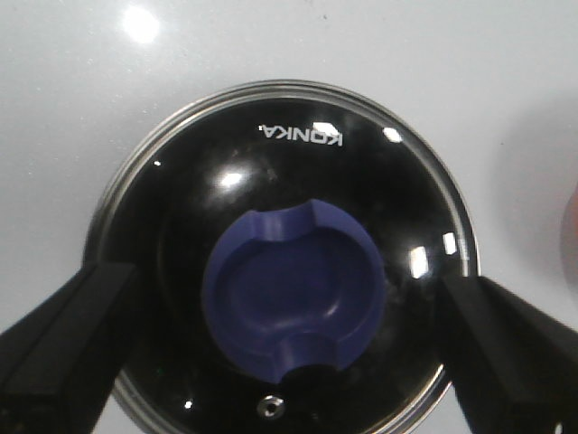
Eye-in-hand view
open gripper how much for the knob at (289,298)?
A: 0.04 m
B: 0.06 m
B
